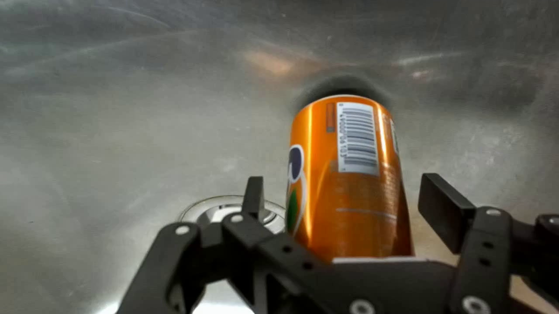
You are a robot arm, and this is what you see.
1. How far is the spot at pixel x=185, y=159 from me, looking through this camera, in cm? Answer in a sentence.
Measured from the camera, the spot at pixel x=185, y=159 is 21.6cm away.
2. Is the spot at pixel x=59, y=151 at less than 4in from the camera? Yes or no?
No
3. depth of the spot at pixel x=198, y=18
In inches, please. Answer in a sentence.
The camera is separated from the spot at pixel x=198, y=18 by 5.9in.
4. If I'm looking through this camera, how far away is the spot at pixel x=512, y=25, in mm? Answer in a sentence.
Measured from the camera, the spot at pixel x=512, y=25 is 146mm away.
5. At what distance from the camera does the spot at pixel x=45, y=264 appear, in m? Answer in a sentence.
In camera coordinates, the spot at pixel x=45, y=264 has a depth of 0.283m.
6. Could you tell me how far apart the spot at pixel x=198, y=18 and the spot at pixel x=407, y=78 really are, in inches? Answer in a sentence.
Measured point to point, the spot at pixel x=198, y=18 and the spot at pixel x=407, y=78 are 4.3in apart.
